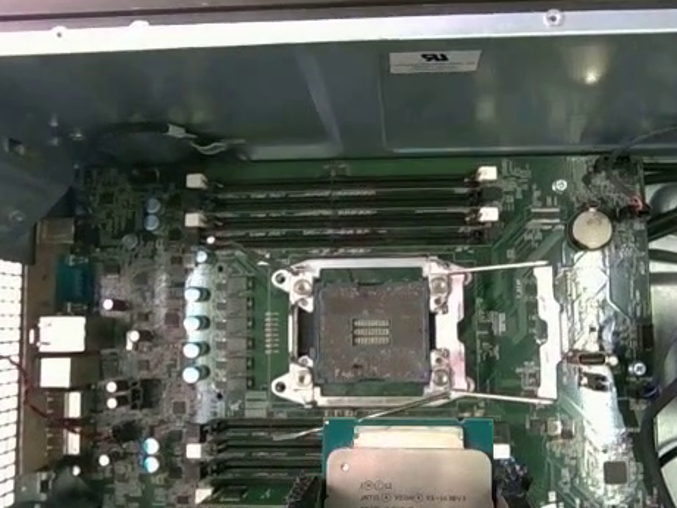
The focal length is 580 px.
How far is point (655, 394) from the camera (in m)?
0.274
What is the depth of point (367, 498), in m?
0.150
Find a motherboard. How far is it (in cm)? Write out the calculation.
Position in the image: (282, 297)
Opposite edges: (105, 358), (649, 358)
Apparent size = 649 - 105 = 544 px
True size ≈ 28.4 cm
Depth = focal length · true size / apparent size = 580 · 28.4 / 544 = 30.3 cm
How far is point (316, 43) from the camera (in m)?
0.163
